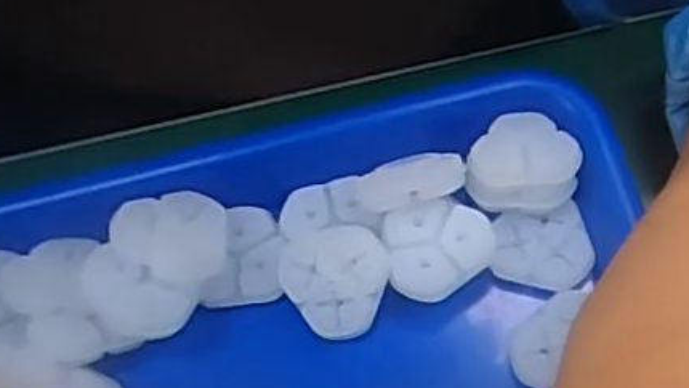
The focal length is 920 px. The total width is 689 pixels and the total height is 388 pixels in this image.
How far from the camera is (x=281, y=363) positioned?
0.331 m

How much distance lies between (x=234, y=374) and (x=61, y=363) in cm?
5.5

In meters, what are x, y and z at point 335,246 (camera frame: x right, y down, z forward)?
(-0.002, 0.017, 0.309)

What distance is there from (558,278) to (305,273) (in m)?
0.086

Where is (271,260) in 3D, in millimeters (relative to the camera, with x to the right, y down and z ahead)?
(-24, 23, 324)

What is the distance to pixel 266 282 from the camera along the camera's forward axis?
0.322m

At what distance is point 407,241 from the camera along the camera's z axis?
0.308 metres

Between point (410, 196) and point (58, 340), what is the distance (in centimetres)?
11.9

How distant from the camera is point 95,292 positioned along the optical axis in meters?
0.306

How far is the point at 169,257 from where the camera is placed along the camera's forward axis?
0.311m

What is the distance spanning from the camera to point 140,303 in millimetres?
305

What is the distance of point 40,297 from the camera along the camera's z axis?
1.040ft

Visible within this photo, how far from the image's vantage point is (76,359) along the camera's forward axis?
0.305m

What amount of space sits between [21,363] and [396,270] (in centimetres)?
11.8

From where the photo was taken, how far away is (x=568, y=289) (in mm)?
302

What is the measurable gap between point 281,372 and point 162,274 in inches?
2.18

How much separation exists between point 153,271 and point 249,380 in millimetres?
52

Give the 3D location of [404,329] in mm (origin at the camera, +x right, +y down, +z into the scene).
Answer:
(22, 49, 333)
